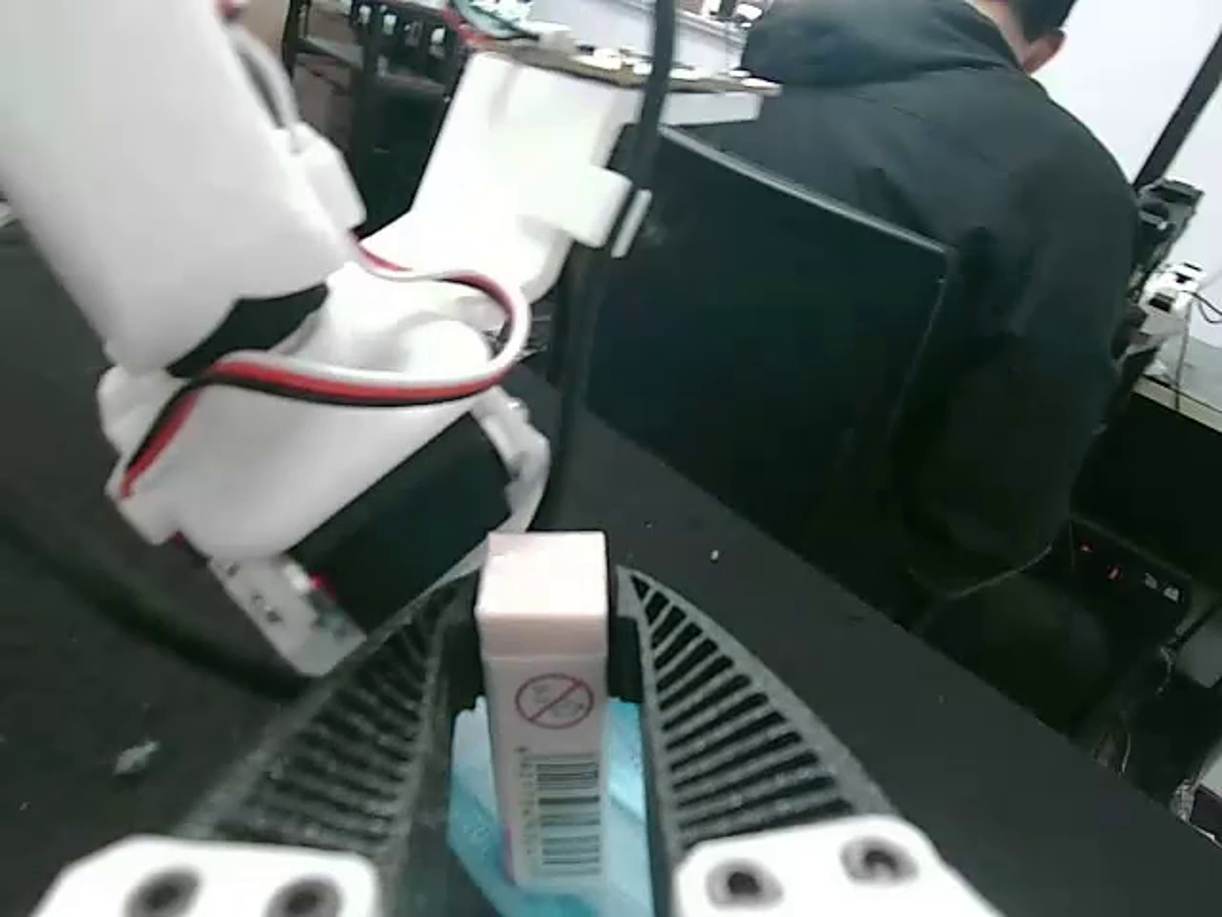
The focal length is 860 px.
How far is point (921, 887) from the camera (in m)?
0.073
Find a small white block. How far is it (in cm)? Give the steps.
Location: (539, 765)
Endpoints: (489, 717), (606, 717)
Span in pixels = 606 - 489 = 117 px
True span ≈ 1.7 cm
Distance from the camera = focal length * true span / span in pixels = 860 * 1.7 / 117 = 12.5 cm
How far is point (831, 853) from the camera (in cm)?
7.6
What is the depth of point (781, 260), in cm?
61.6
